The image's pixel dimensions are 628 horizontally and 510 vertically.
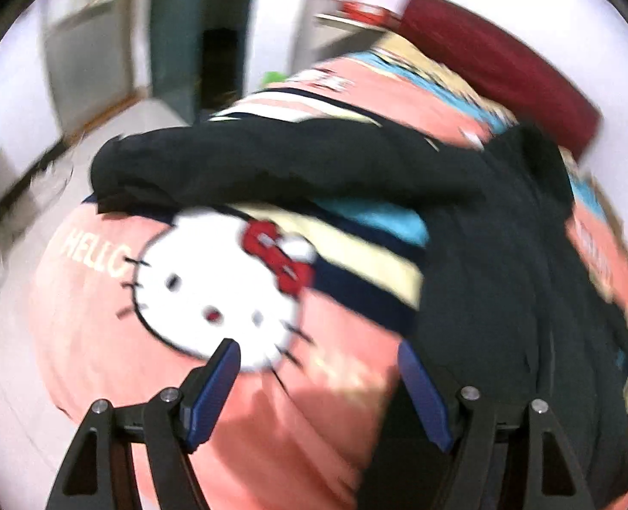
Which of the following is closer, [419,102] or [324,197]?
[324,197]

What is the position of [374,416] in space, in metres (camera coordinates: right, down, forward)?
(0.039, 0.104, 0.145)

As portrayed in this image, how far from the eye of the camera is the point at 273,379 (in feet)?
0.507

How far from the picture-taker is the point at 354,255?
8.65 inches

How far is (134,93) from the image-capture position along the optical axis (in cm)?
136.8

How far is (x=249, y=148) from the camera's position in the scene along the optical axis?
0.217 metres

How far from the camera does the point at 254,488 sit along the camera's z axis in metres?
0.108

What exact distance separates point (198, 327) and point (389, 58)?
140.4 cm

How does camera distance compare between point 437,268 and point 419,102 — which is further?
point 419,102

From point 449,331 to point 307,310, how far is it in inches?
4.03

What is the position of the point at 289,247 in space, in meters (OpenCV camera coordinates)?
(-0.020, -0.006, 0.213)

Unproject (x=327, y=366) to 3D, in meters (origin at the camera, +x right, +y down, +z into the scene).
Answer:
(0.009, 0.074, 0.163)

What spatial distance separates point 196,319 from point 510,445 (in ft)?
0.616

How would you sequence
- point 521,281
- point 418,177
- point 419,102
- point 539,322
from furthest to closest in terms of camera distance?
point 419,102 > point 418,177 > point 521,281 > point 539,322

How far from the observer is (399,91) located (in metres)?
0.645

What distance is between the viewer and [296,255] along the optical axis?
0.209 m

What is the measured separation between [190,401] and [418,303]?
160mm

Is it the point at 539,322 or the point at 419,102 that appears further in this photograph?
the point at 419,102

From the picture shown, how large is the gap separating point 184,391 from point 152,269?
0.142m

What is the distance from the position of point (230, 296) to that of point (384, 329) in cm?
11.4

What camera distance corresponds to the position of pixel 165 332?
0.513 ft

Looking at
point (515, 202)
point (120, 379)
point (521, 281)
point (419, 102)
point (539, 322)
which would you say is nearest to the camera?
point (120, 379)

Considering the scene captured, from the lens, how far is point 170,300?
0.169 meters
